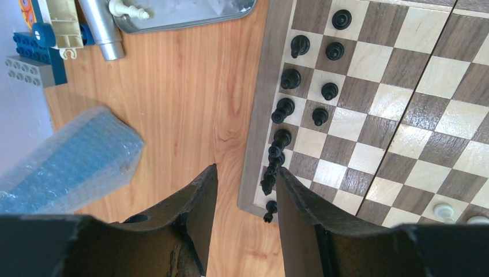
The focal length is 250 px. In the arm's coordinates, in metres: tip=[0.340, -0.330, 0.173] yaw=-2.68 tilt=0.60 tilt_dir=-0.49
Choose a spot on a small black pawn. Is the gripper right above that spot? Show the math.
Small black pawn: pixel (286, 106)
Going straight down, the gripper lands at: (287, 118)
Error right in the picture ≈ -0.005 m
Error up in the picture ≈ 0.007 m
Picture right, in the arm's axes = (cos(yaw), sin(yaw)) = (cos(-2.68), sin(-2.68)) = (-0.895, -0.445)
Picture up, in the arm's axes = (-sin(yaw), cos(yaw)) = (0.445, -0.895)
Move = error right × picture right + error up × picture up = -0.005 × (-0.895, -0.445) + 0.007 × (0.445, -0.895) = (0.008, -0.004) m
Target = tip + move = (0.340, -0.330) + (0.008, -0.004) = (0.348, -0.334) m
Distance to move = √(0.008² + (-0.004)²) = 0.009 m
Lined up (within 0.02 m)? 0.009 < 0.02, so yes
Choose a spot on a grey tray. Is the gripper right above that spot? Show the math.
Grey tray: pixel (173, 14)
Going straight down, the gripper lands at: (287, 118)
Error right in the picture ≈ -0.150 m
Error up in the picture ≈ 0.093 m
Picture right, in the arm's axes = (cos(yaw), sin(yaw)) = (cos(-2.68), sin(-2.68)) = (-0.895, -0.445)
Picture up, in the arm's axes = (-sin(yaw), cos(yaw)) = (0.445, -0.895)
Move = error right × picture right + error up × picture up = -0.150 × (-0.895, -0.445) + 0.093 × (0.445, -0.895) = (0.176, -0.016) m
Target = tip + move = (0.340, -0.330) + (0.176, -0.016) = (0.516, -0.346) m
Distance to move = √(0.176² + (-0.016)²) = 0.177 m
Lined up (within 0.02 m)? 0.177 ≥ 0.02, so no
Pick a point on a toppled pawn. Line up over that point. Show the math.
Toppled pawn: pixel (282, 137)
Going straight down, the gripper lands at: (287, 118)
Error right in the picture ≈ -0.007 m
Error up in the picture ≈ -0.027 m
Picture right, in the arm's axes = (cos(yaw), sin(yaw)) = (cos(-2.68), sin(-2.68)) = (-0.895, -0.445)
Picture up, in the arm's axes = (-sin(yaw), cos(yaw)) = (0.445, -0.895)
Move = error right × picture right + error up × picture up = -0.007 × (-0.895, -0.445) + (-0.027) × (0.445, -0.895) = (-0.006, 0.027) m
Target = tip + move = (0.340, -0.330) + (-0.006, 0.027) = (0.334, -0.303) m
Distance to move = √((-0.006)² + 0.027²) = 0.028 m
Lined up before the move (within 0.02 m)? 0.028 ≥ 0.02, so no
